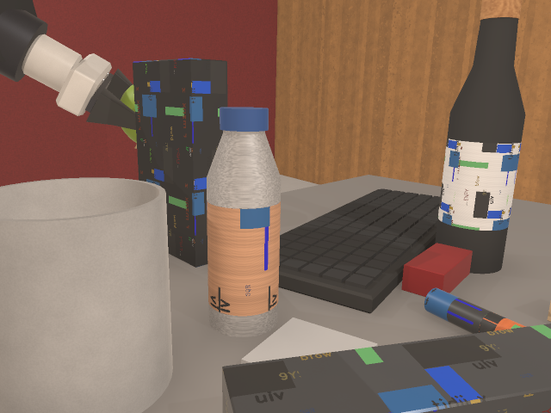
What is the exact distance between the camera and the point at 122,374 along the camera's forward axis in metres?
0.21

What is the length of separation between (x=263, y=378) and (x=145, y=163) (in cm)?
29.9

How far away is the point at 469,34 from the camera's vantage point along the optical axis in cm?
274.9

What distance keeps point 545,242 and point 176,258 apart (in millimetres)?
392

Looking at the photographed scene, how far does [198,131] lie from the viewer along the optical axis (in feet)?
1.23

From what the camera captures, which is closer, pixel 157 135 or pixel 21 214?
pixel 21 214

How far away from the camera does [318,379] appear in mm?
187

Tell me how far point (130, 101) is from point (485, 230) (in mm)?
388

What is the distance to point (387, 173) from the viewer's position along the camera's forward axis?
11.118 ft

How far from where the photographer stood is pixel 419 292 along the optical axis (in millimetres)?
355

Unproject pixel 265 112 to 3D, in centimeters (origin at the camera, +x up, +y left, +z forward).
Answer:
(5.6, 0.6, 27.1)

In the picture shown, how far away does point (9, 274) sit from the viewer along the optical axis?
183 mm

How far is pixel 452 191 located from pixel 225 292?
23.0 centimetres

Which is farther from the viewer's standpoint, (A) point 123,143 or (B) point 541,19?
(A) point 123,143

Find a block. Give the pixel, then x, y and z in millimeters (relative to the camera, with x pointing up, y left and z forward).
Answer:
(436, 269), at (-49, -124, 350)

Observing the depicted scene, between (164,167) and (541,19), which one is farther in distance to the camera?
(541,19)

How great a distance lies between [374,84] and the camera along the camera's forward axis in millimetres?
3376

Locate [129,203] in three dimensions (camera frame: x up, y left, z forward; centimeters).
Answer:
(0.2, 8.4, 26.3)
